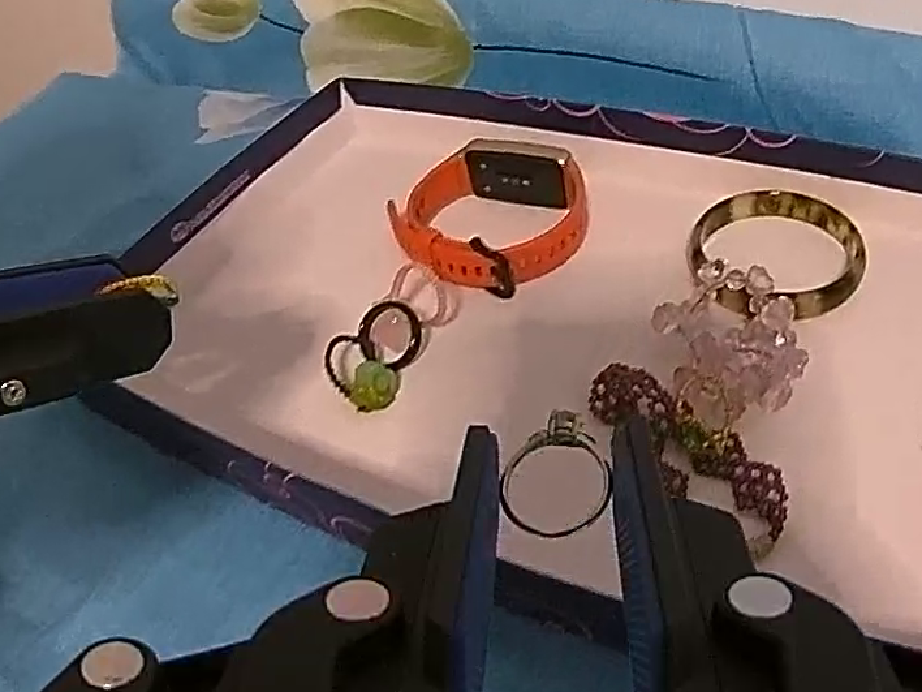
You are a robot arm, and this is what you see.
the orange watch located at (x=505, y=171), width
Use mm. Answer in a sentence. Width-wise, the orange watch located at (x=505, y=171) comes in at 67 millimeters.
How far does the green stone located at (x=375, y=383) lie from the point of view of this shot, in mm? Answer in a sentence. Relative to the camera, the green stone located at (x=375, y=383) sits at a depth of 233 millimeters.
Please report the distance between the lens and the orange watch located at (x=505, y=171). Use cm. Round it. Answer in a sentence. The orange watch located at (x=505, y=171) sits 30 centimeters from the camera.
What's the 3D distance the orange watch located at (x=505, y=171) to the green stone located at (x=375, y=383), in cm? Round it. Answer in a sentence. The 3D distance between the orange watch located at (x=505, y=171) and the green stone located at (x=375, y=383) comes to 10 centimeters.
